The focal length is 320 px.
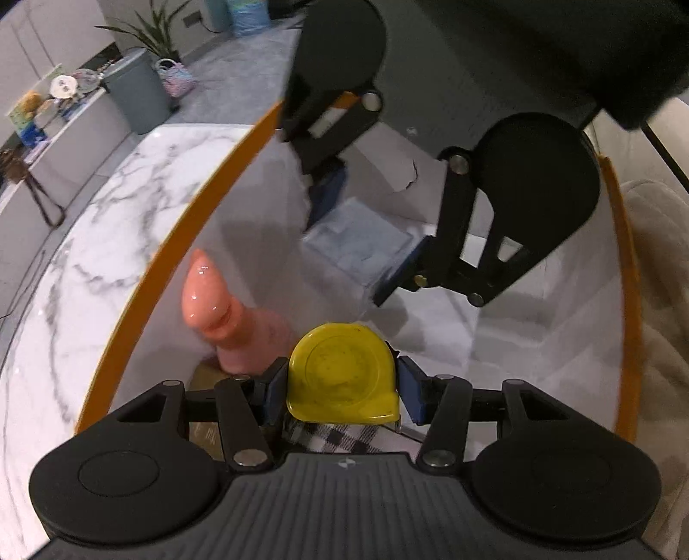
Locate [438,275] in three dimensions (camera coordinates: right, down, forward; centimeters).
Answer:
(4.4, -0.5, 15.0)

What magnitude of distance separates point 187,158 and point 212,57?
6.573ft

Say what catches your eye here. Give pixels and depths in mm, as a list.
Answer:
- yellow tape measure (342, 377): 141 mm
- pink pump bottle (224, 310): 135 mm
- white marble table (99, 241): 293 mm
- grey trash can (138, 91): 1038 mm

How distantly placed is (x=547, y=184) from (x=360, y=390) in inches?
4.44

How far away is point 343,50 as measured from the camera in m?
0.100

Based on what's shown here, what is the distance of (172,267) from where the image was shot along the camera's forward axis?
0.456 feet

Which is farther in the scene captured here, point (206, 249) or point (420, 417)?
point (206, 249)

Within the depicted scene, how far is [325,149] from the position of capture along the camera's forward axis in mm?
145

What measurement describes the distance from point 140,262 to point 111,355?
0.186m

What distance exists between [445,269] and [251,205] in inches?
4.65

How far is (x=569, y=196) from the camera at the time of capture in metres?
0.084

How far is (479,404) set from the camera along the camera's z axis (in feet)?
0.297

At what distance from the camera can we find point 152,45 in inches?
45.39

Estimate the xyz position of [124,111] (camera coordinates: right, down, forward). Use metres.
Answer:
(-1.074, -0.851, 1.108)

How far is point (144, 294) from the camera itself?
0.416 ft

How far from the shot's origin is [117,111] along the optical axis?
3.702 ft

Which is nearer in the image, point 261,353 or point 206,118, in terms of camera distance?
point 261,353

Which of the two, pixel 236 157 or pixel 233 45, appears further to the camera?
pixel 233 45
